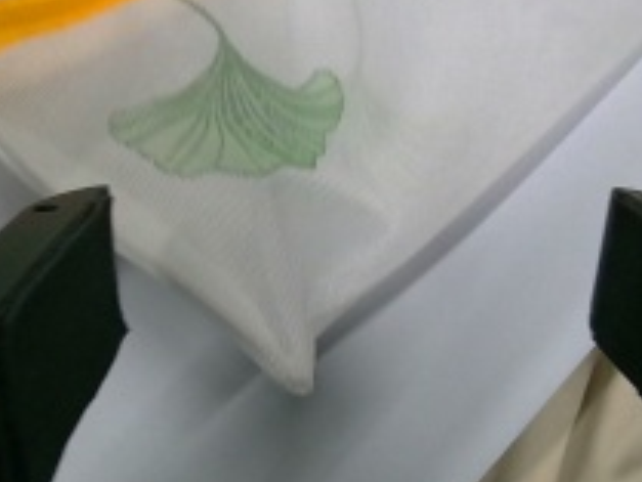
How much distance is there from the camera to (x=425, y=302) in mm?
147

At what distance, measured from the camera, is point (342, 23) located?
157 millimetres

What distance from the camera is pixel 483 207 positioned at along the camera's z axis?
152mm

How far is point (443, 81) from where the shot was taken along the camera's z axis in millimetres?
157

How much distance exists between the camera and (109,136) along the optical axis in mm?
144

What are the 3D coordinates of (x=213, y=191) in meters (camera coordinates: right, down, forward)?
(-0.024, -0.011, 0.145)

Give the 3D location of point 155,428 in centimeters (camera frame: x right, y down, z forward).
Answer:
(-3.4, 3.8, 13.6)

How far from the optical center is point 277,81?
5.99 inches

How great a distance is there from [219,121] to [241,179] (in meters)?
0.01

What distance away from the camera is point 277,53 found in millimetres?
154

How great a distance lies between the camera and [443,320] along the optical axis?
146 mm

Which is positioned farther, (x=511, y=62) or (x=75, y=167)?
(x=511, y=62)

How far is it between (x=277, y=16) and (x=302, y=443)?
0.315 ft

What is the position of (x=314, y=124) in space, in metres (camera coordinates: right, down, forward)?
(-0.002, -0.027, 0.151)

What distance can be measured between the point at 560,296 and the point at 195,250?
82 mm

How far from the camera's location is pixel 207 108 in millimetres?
149

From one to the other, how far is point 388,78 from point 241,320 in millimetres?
66

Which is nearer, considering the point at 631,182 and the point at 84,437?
the point at 84,437

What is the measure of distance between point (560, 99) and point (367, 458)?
0.311 feet

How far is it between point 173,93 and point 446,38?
0.217 ft

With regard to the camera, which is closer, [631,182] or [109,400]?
[109,400]
